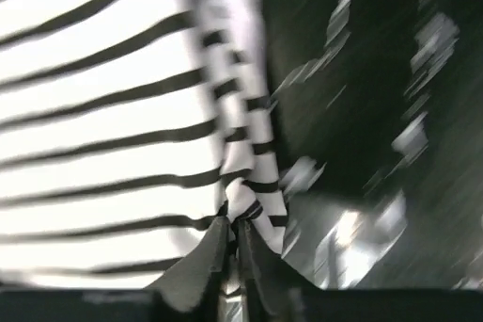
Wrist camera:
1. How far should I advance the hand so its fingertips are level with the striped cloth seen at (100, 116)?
2.1 inches
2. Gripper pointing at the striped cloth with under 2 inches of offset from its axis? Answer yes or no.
no
